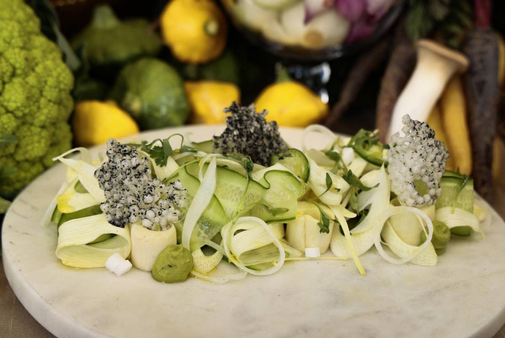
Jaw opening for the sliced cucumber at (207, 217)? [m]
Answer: 0.033 meters
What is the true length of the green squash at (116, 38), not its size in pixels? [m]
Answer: 0.078 meters
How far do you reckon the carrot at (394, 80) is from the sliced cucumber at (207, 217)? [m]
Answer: 0.255 meters
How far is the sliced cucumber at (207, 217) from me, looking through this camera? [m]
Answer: 0.515 meters
